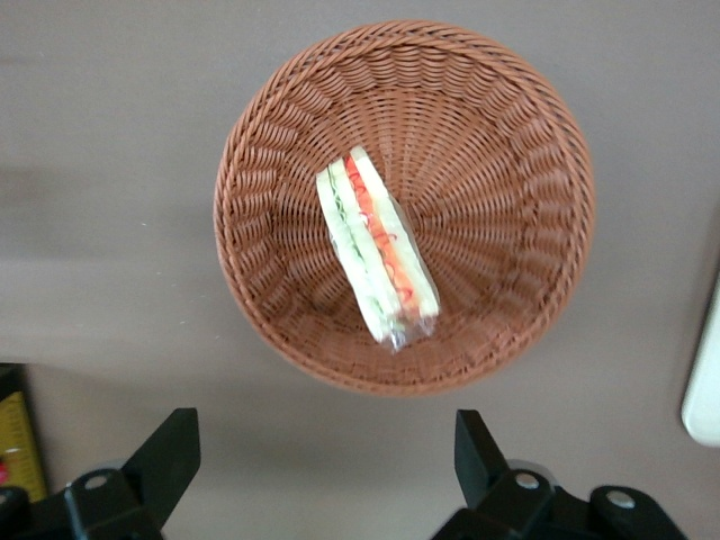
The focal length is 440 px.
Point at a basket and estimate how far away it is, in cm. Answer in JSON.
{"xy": [506, 169], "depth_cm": 36.4}
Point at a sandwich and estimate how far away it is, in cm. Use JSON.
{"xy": [377, 253], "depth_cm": 30.0}
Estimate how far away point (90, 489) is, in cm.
10.0
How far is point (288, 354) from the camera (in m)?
0.38
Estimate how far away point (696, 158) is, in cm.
36.8
